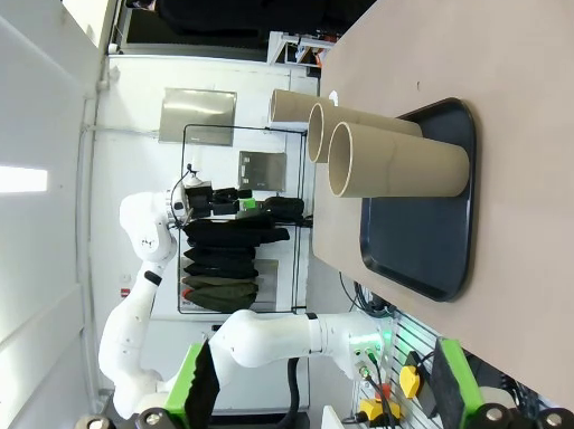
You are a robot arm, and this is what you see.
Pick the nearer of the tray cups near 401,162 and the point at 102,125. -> the tray cups near 401,162
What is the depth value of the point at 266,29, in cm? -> 235.9 cm
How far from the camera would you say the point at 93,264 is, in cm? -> 405.5 cm
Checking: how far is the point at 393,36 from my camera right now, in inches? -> 26.8 in
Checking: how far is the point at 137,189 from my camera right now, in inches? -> 160.4 in
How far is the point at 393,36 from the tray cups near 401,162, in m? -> 0.379 m
